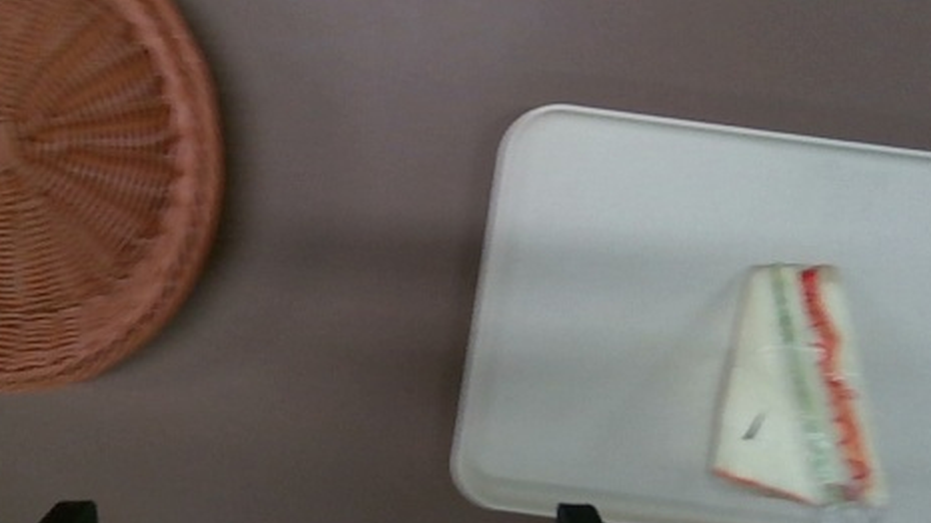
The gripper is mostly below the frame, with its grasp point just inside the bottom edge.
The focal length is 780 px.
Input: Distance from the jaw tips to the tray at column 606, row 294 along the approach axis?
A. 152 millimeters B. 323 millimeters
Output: B
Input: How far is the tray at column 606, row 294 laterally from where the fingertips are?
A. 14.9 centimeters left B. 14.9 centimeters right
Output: B
